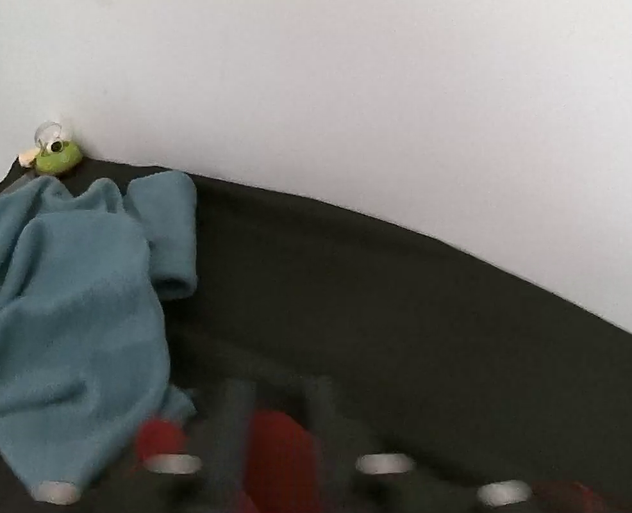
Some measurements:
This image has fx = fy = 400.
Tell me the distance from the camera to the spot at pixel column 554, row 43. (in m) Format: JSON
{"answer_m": 0.181}
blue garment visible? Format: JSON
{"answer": true}
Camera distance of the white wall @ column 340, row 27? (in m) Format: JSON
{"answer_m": 0.242}
